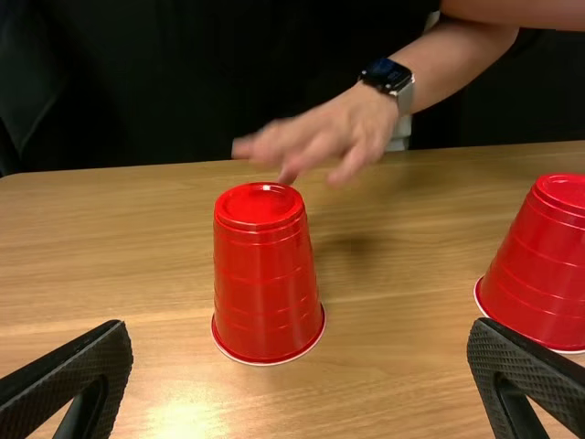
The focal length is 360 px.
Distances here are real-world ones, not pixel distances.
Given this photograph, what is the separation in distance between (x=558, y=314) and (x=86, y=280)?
414mm

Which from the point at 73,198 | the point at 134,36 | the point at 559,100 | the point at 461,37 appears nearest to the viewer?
the point at 461,37

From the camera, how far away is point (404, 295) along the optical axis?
1.065ft

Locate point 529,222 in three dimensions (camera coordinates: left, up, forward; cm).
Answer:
(-18.0, -0.4, 27.2)

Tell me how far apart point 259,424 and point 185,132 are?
0.514 m

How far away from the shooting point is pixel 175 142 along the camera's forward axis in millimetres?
629

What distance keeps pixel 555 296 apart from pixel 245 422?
242mm

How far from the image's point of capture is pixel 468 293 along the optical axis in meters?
0.326

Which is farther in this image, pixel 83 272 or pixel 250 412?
pixel 83 272

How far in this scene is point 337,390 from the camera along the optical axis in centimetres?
24.6

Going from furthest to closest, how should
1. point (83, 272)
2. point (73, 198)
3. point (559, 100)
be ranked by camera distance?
point (559, 100), point (73, 198), point (83, 272)

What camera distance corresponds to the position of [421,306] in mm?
313

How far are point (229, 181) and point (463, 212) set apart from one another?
0.328 m

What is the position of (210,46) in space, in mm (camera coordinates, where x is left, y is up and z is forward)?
(133, 269, 557)

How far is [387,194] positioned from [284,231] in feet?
0.975

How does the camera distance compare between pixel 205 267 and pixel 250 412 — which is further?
pixel 205 267

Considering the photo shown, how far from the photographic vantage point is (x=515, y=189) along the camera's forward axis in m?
0.502

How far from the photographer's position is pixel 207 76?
57.9 cm

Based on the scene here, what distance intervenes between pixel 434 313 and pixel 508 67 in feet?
1.820

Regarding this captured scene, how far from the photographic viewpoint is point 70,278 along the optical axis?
13.85 inches

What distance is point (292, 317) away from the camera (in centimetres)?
26.0

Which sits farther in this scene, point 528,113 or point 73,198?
point 528,113

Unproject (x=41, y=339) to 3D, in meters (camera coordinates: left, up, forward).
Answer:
(0.207, -0.099, 0.287)
